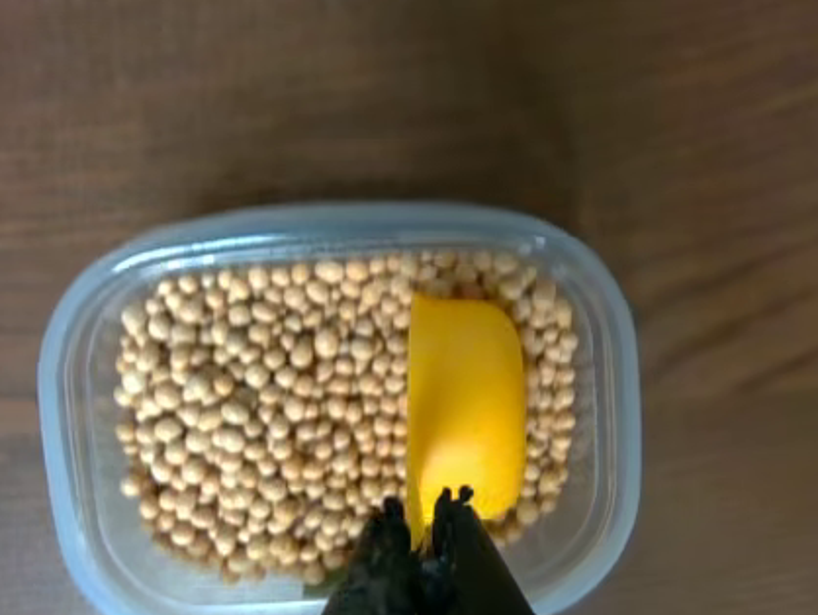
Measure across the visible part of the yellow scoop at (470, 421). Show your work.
Actual span ≈ 3.2 cm
Endpoints: (408, 421), (523, 421)
Span in pixels = 523 − 408 = 115 px
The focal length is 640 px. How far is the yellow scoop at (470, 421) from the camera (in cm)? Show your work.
Depth = focal length × actual span ÷ span in pixels = 640 × 3.2 ÷ 115 = 17.8 cm
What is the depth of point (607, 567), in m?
0.177
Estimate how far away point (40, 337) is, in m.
0.235
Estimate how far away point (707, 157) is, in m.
0.242
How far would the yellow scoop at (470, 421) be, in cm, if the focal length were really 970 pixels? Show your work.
Depth = focal length × actual span ÷ span in pixels = 970 × 3.2 ÷ 115 = 27.0 cm
